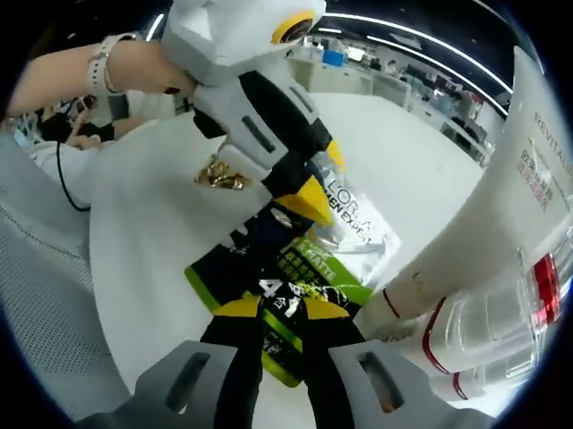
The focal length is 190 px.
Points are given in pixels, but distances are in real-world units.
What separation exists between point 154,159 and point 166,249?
0.159 m

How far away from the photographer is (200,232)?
0.154 m

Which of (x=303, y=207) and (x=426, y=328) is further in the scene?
(x=303, y=207)

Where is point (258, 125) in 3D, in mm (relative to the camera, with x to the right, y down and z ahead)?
(-14, -51, 99)

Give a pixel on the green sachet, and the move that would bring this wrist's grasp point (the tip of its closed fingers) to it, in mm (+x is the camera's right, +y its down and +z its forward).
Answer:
(295, 284), offset (-2, -5, 4)

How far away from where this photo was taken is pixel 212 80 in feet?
0.238

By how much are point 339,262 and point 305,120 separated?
0.112 metres

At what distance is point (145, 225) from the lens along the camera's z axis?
0.150 m

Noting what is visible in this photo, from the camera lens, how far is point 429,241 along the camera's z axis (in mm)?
175

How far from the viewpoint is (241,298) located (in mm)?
123

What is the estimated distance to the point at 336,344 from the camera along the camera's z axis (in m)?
0.055

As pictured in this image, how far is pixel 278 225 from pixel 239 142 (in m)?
0.087

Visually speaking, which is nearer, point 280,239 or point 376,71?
point 280,239

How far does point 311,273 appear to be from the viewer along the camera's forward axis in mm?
138

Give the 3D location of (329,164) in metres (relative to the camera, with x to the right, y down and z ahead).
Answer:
(0.036, -0.040, 0.142)

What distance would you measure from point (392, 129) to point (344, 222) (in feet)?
1.405

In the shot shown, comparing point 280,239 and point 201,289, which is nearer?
point 201,289

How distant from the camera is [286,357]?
0.099 m
